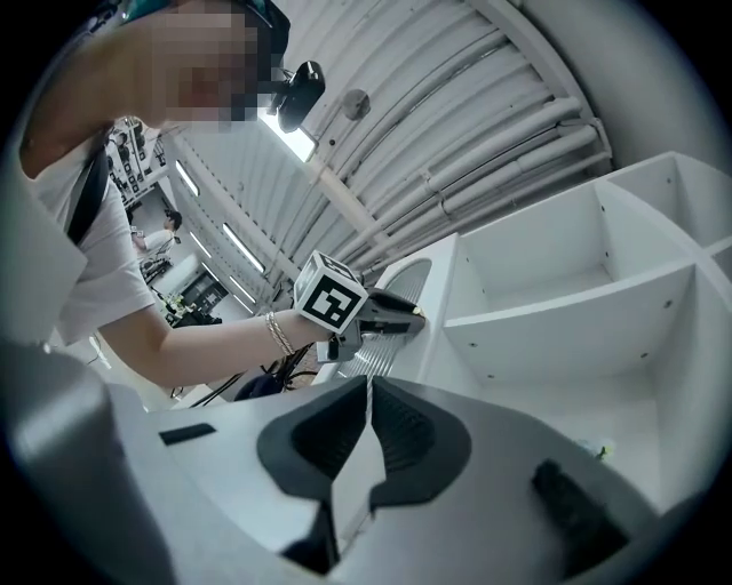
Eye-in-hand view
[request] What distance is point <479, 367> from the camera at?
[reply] 29.9 cm
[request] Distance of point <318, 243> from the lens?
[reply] 248.9 cm
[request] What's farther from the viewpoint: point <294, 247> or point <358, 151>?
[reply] point <294, 247>
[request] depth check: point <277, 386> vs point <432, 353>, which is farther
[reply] point <277, 386>
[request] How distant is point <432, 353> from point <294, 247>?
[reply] 304.2 cm
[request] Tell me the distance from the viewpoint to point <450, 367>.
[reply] 26.2 cm
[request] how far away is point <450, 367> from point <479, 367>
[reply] 9.9 cm
